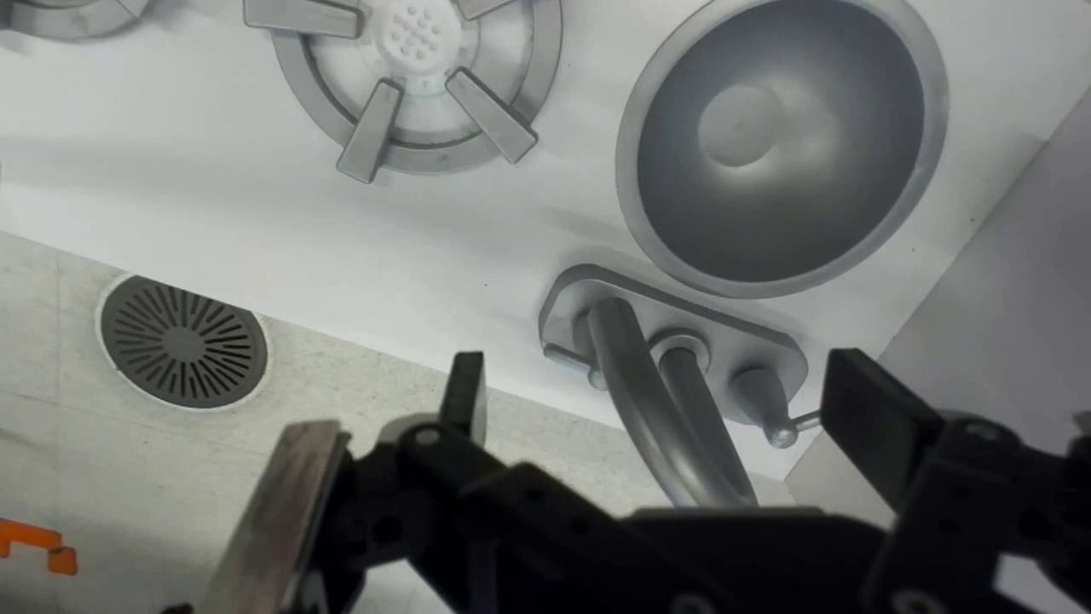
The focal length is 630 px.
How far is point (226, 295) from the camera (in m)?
0.351
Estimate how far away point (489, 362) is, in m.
0.374
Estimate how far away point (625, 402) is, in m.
0.230
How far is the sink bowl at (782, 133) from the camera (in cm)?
31.3
